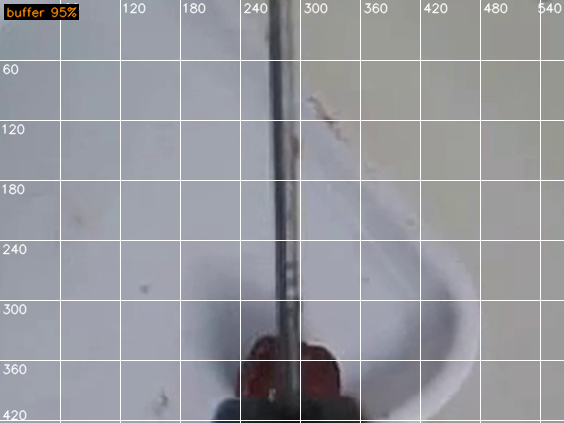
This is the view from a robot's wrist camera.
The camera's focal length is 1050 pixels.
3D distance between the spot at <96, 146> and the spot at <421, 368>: 11.4 centimetres.
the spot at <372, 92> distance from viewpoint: 32.7 centimetres.
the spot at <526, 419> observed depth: 27.9 centimetres.
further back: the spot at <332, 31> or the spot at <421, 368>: The spot at <332, 31>.
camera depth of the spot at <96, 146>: 31.1 centimetres.
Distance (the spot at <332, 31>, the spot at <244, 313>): 10.3 centimetres.
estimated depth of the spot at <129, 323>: 28.5 centimetres.
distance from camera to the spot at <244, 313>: 28.8 centimetres.
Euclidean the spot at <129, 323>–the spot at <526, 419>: 10.8 centimetres.
